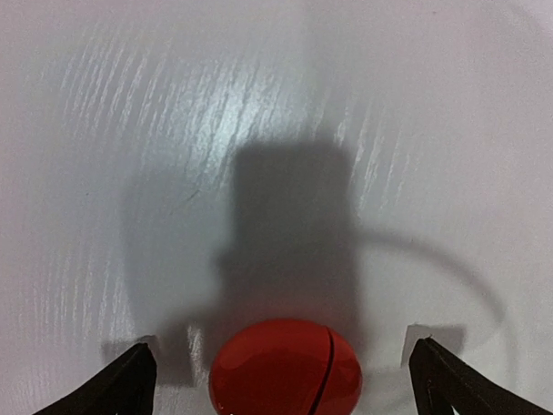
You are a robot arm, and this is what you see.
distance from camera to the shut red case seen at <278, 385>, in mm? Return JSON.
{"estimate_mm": 85}
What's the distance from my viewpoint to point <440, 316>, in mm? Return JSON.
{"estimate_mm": 102}
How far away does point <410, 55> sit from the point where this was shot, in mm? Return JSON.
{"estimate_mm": 88}
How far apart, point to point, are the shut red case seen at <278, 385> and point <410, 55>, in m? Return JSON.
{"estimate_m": 0.114}
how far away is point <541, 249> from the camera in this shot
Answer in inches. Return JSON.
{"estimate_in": 4.0}
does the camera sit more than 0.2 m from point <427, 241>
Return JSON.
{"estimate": false}
